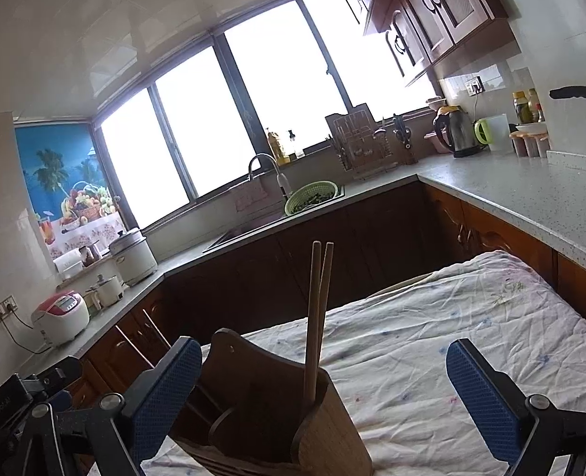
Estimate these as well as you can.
Between the grey counter located at (555, 203) and the kettle located at (456, 131), the lens is nearest to the grey counter.
Weighing the point at (292, 137) against the point at (447, 247) for camera distance, the nearer is the point at (447, 247).
Looking through the camera, the point at (393, 254) is about 131.9 cm away.
Measured from the camera, the point at (325, 95) sits behind the point at (283, 408) by 166.1 cm.
From the viewpoint of this photo, the point at (140, 225) is 236.2 cm away.
